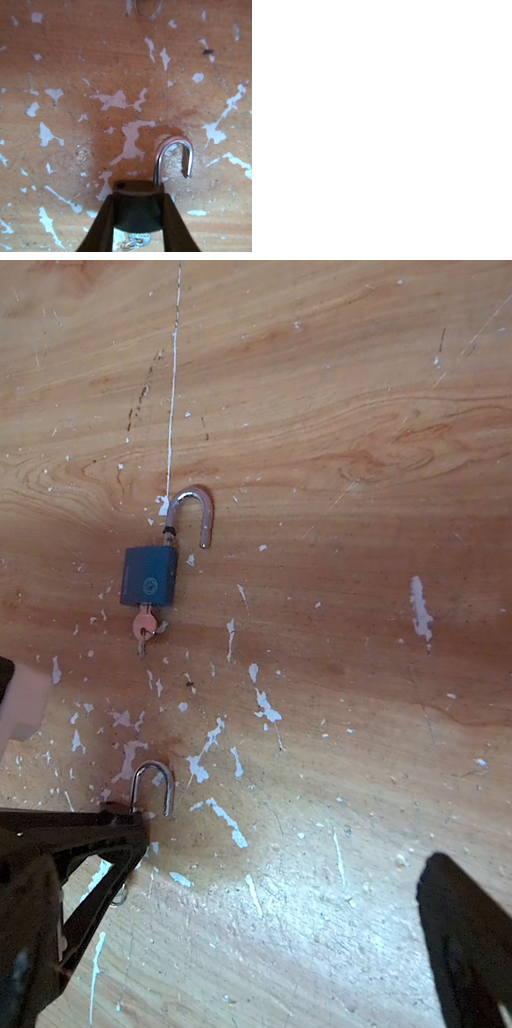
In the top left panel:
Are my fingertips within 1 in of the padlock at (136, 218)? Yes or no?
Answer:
Yes
